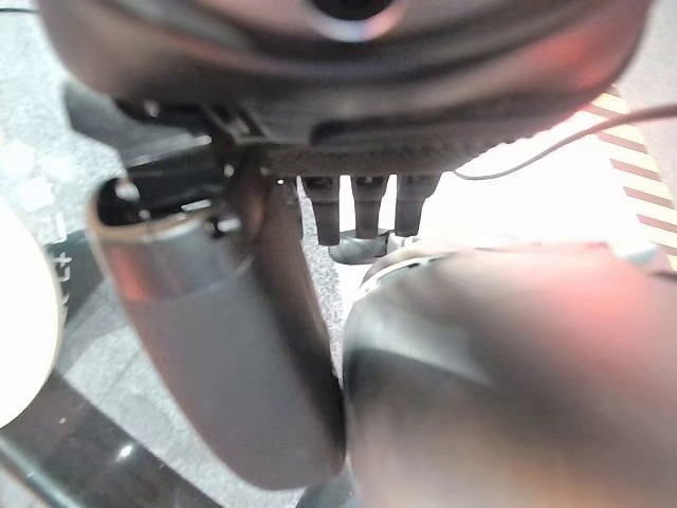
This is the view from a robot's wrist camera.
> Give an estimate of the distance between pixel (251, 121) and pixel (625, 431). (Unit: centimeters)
About 9.3 cm
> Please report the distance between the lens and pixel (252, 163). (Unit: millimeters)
About 64 mm
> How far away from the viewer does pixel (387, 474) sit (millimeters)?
About 77 mm
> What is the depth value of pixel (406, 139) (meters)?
About 0.061 m
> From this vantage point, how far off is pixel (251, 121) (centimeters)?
About 5.5 cm
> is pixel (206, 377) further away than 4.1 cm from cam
Yes
